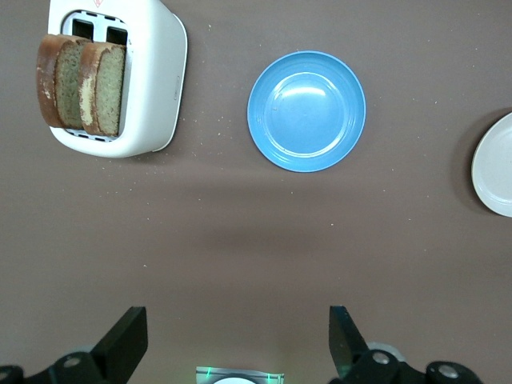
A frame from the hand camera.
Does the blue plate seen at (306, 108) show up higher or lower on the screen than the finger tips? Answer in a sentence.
The blue plate seen at (306, 108) is higher in the image.

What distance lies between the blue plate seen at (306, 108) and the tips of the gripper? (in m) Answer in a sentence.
The gap between the jaw tips and the blue plate seen at (306, 108) is about 0.437 m.

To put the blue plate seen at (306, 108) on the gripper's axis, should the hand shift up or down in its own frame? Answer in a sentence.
In gripper coordinates, pointing straight at the blue plate seen at (306, 108) requires the gripper to move up.

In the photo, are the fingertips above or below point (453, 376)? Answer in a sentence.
In the photo, the fingertips are above point (453, 376).

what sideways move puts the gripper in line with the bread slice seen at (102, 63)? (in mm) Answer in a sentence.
I need to move sideways to line up with the bread slice seen at (102, 63), and the move is 157 mm to the left.

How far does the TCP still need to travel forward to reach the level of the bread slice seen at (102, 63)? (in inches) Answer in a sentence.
The remaining forward travel before the fingers are even with the bread slice seen at (102, 63) is 7.1 in.

